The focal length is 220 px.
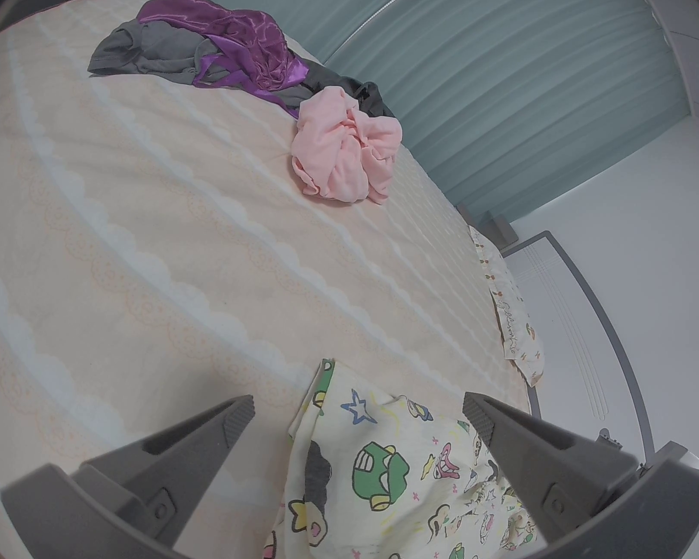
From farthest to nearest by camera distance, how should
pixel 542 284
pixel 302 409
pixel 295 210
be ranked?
pixel 542 284 → pixel 295 210 → pixel 302 409

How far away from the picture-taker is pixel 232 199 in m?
0.17

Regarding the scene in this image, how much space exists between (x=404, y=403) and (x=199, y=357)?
0.498ft

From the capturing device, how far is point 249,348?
12.7cm

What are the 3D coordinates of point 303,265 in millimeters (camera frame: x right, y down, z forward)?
(-39, -12, 190)

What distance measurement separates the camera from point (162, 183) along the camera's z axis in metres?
0.13

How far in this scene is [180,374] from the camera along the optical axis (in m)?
0.09

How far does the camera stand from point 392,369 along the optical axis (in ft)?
0.68

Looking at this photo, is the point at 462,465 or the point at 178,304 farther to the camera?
the point at 462,465

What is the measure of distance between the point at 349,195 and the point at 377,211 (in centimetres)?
10.0

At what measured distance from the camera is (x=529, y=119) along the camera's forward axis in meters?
0.94

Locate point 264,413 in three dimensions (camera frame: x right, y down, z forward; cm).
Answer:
(-5.0, 7.8, 11.4)

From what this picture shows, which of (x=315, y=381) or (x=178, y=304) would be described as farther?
(x=315, y=381)

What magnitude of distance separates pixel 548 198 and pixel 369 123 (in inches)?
70.06

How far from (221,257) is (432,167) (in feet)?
5.08

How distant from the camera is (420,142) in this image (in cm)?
124.4

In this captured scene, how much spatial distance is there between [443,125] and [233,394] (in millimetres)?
1574

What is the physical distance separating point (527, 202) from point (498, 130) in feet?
1.91

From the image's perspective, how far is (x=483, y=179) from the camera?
1.31 metres

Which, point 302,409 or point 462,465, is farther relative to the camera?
point 462,465

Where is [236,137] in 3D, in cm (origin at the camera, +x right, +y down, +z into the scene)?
(-12.2, -15.3, 20.2)

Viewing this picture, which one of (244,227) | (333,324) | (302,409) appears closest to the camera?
(302,409)

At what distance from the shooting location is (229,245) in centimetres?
14.8
